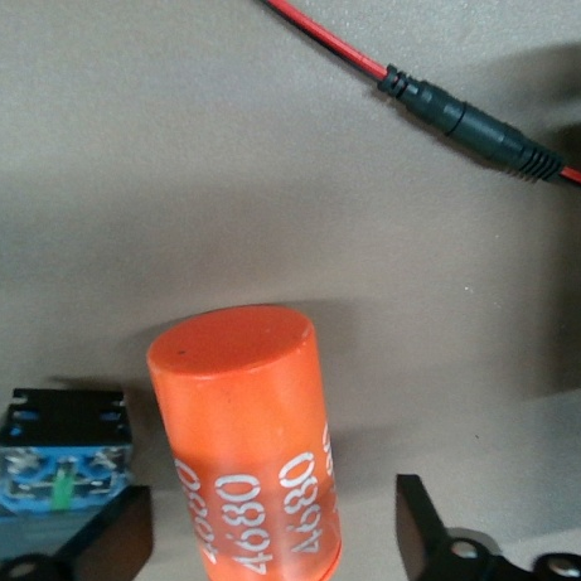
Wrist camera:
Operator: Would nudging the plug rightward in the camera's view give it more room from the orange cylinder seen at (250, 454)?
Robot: Yes.
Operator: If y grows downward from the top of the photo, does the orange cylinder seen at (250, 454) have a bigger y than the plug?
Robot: Yes.
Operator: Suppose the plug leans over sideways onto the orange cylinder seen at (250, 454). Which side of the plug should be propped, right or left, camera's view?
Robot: Left.
